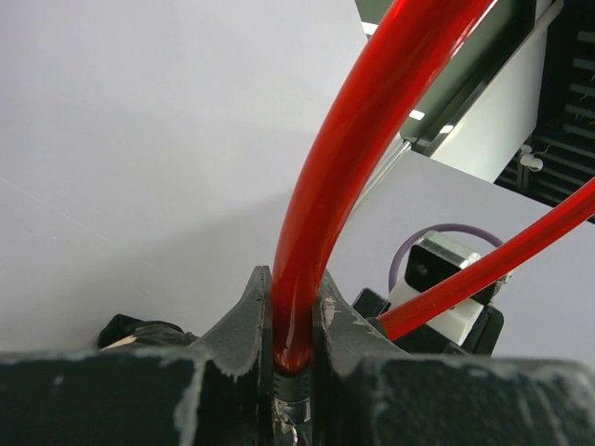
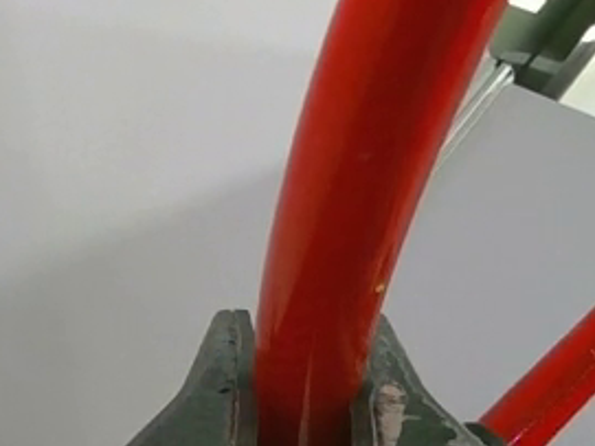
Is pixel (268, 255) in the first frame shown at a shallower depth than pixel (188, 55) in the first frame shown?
No
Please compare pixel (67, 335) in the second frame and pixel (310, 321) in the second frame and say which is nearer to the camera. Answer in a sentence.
Of pixel (67, 335) in the second frame and pixel (310, 321) in the second frame, the lower depth value goes to pixel (310, 321) in the second frame.
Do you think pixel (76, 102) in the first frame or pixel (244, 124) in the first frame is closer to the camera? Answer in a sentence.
Checking pixel (76, 102) in the first frame against pixel (244, 124) in the first frame, the one with less depth is pixel (76, 102) in the first frame.
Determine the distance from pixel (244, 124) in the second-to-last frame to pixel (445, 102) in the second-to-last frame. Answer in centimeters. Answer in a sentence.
Pixel (244, 124) in the second-to-last frame and pixel (445, 102) in the second-to-last frame are 111.6 centimetres apart.
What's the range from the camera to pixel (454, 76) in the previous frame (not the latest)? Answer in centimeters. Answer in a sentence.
The image puts pixel (454, 76) in the previous frame (not the latest) at a depth of 163.1 centimetres.
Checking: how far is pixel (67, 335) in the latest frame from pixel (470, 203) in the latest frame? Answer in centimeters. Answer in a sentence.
Between pixel (67, 335) in the latest frame and pixel (470, 203) in the latest frame, the distance is 51.2 centimetres.
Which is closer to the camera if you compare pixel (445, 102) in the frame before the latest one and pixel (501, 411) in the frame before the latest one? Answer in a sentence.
Out of pixel (445, 102) in the frame before the latest one and pixel (501, 411) in the frame before the latest one, closest to the camera is pixel (501, 411) in the frame before the latest one.
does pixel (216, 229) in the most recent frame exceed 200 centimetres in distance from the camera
No
